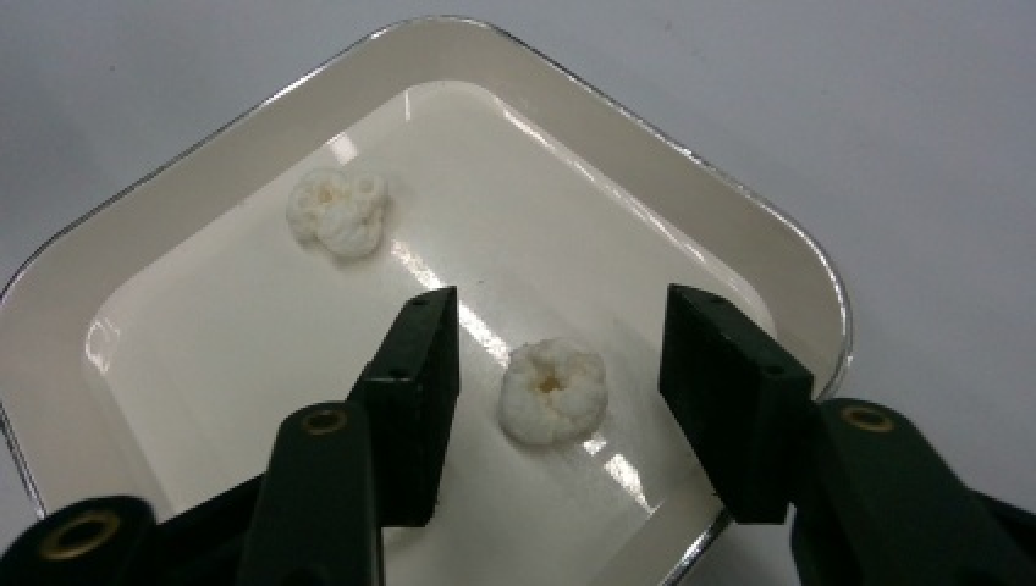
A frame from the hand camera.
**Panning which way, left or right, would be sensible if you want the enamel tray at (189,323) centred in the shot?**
Left

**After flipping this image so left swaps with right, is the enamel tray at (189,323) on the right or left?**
Right

